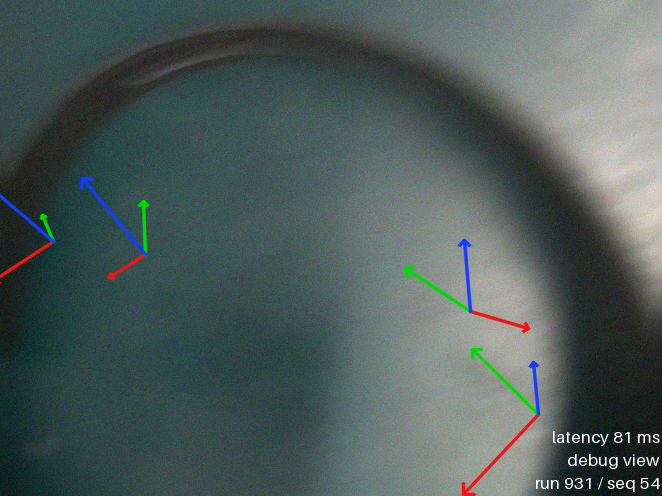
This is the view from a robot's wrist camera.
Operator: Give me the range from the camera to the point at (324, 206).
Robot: I'd say 17.4 cm.
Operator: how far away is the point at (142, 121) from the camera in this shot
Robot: The camera is 17.1 cm from the point at (142, 121).
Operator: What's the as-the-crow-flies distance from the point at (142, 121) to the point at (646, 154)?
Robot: Roughly 13.1 cm in a straight line.
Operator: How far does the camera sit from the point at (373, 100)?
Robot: Estimated at 17.2 cm.
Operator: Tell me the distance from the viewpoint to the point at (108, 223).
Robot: About 17.3 cm from the camera.
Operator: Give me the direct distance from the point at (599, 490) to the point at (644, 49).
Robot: That's roughly 10.4 cm.
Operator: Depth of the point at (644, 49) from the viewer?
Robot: About 17.3 cm from the camera.
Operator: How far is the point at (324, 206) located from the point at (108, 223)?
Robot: The distance is about 6.1 cm.
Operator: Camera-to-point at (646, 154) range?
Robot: About 17.5 cm from the camera.
